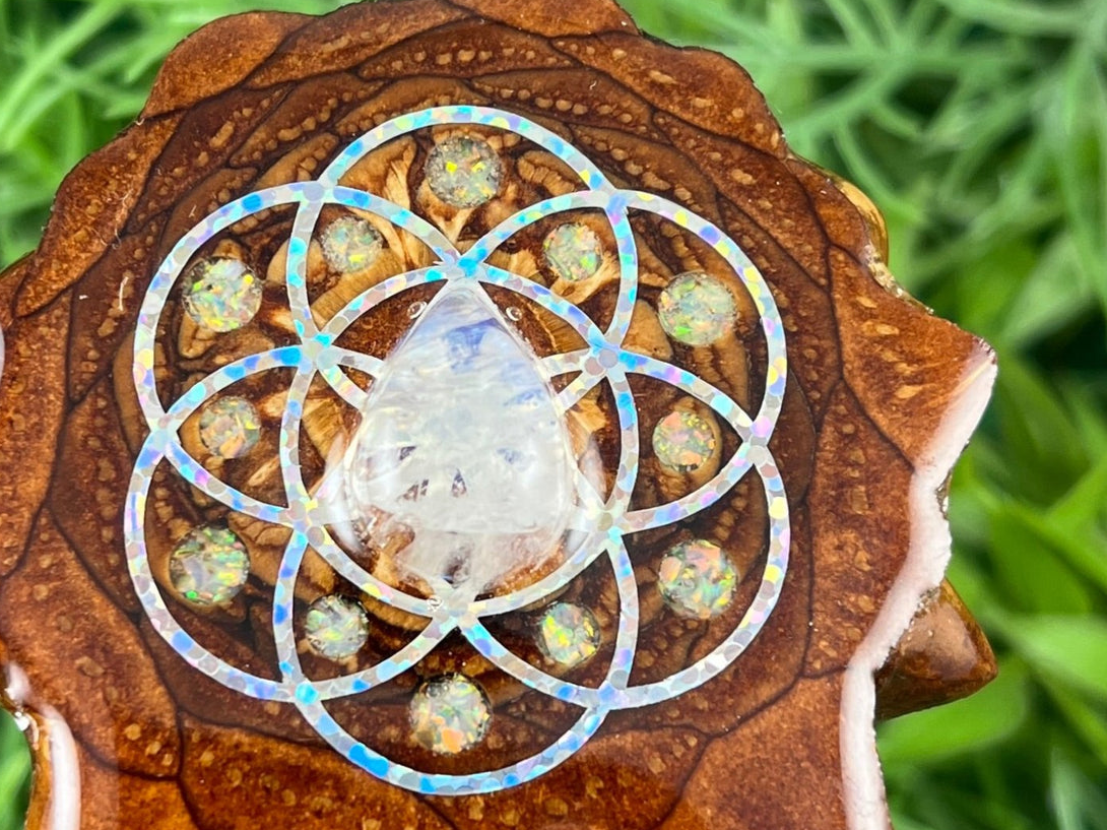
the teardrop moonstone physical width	10 mm
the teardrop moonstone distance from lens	89 mm
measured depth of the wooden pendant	88 mm
